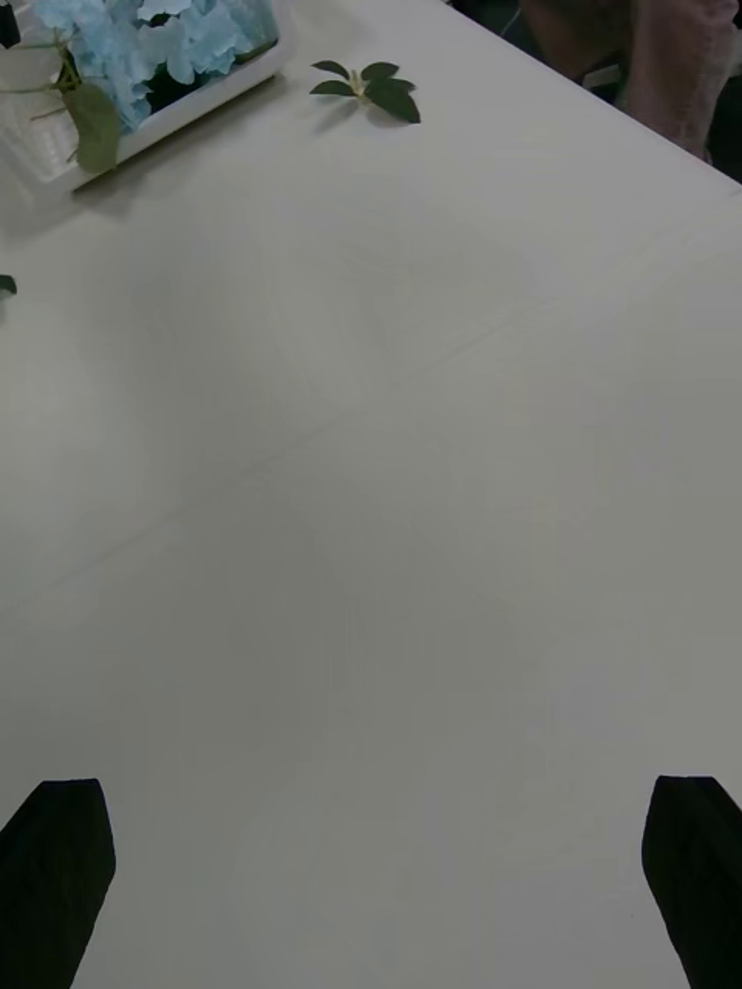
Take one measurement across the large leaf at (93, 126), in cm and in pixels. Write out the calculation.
Real span ≈ 4.8 cm
Opposite edges: (77, 131), (118, 121)
Apparent span = √((118 - 77)² + (131 - 121)²) = 42 px
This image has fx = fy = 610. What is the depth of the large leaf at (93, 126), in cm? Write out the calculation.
Distance = focal length · real span / apparent span = 610 · 4.8 / 42 = 69.7 cm
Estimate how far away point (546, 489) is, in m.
0.400
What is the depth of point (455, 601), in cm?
38.2
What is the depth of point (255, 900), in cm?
33.3
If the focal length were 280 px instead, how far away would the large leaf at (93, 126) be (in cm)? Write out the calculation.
Distance = focal length · real span / apparent span = 280 · 4.8 / 42 = 32.0 cm
